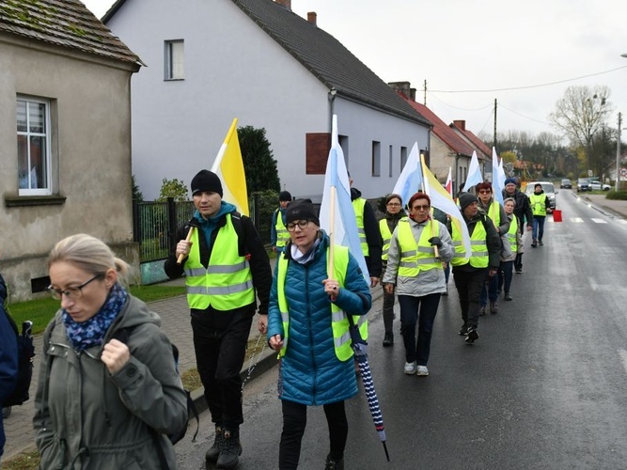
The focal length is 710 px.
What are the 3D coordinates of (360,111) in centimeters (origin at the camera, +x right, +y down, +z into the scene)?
(177, -466, 2658)

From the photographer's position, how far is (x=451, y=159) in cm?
5265

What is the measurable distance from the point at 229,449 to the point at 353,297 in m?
1.51

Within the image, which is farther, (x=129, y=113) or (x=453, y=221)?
(x=129, y=113)

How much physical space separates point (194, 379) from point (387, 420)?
194 centimetres

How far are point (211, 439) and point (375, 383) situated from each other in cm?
197

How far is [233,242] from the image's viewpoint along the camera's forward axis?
4.92m

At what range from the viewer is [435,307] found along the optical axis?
705 centimetres

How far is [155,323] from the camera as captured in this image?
2.57 meters

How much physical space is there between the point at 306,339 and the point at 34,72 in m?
8.11

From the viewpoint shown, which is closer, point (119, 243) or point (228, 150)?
point (228, 150)

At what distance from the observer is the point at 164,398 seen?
2.49m

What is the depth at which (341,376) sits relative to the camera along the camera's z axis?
4.34 metres

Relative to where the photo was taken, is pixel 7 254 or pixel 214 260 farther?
pixel 7 254

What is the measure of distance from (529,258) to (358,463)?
1390 centimetres

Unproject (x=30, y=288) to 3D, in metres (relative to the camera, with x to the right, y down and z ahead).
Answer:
(-4.20, 0.79, 10.50)

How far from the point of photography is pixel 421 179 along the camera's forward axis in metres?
9.74

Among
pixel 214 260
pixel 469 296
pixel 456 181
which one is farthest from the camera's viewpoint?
pixel 456 181

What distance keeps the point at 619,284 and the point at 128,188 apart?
9391 millimetres

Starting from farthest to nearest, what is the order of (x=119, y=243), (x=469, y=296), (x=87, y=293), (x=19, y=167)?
(x=119, y=243), (x=19, y=167), (x=469, y=296), (x=87, y=293)

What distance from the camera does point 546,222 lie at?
3249cm

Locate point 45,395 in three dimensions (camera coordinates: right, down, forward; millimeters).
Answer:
(-996, 596, 2633)

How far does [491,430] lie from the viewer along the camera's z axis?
5.56 metres
